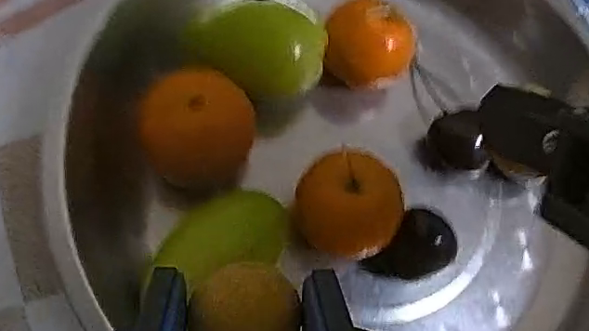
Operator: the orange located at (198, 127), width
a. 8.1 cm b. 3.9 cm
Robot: b
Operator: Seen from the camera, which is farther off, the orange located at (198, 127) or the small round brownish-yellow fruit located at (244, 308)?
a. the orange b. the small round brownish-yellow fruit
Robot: a
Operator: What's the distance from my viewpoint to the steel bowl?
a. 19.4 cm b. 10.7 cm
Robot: a
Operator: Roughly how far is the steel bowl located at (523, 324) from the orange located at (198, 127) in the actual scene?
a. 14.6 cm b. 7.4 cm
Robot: a
